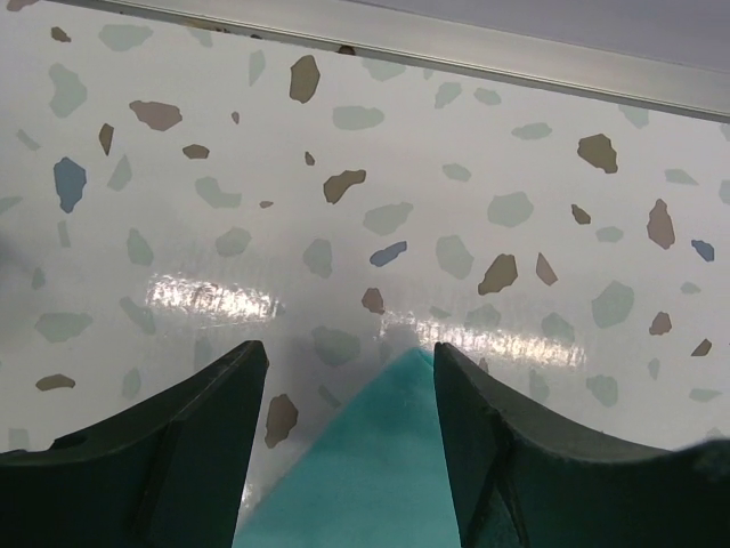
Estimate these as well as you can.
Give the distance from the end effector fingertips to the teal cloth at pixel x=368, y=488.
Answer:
6.3 centimetres.
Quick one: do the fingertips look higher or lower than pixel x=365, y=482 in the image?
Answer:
Higher.
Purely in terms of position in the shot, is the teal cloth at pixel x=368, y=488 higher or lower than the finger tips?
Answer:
Lower.
